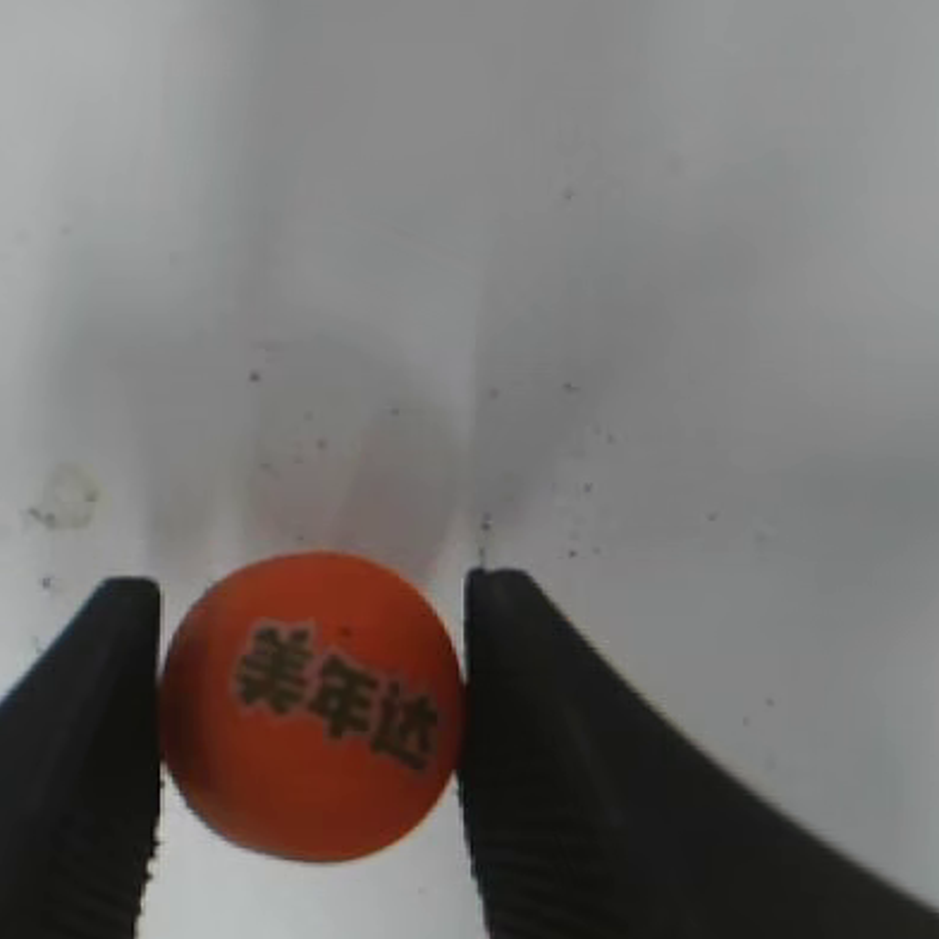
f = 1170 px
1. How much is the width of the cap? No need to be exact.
3 cm
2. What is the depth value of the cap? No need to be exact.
10 cm
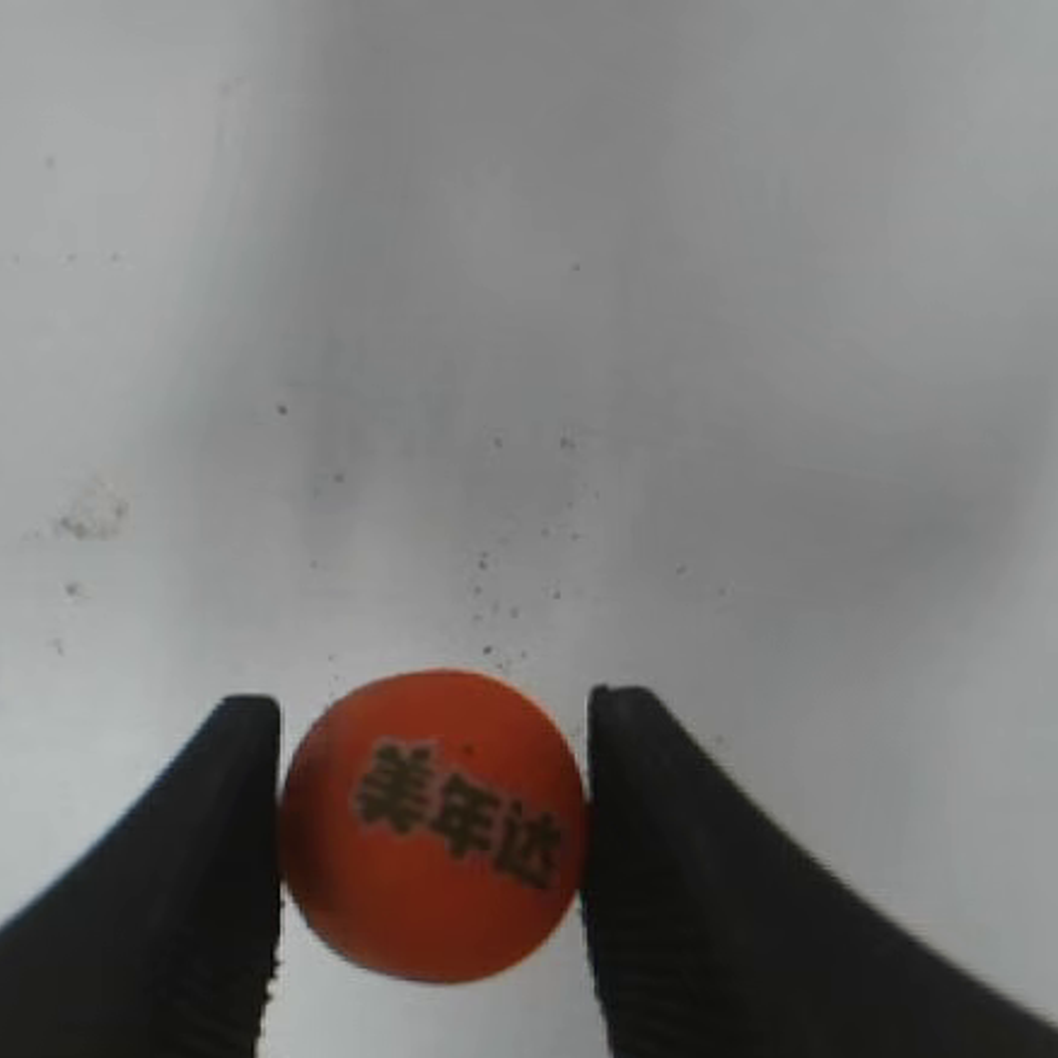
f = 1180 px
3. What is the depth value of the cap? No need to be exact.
10 cm
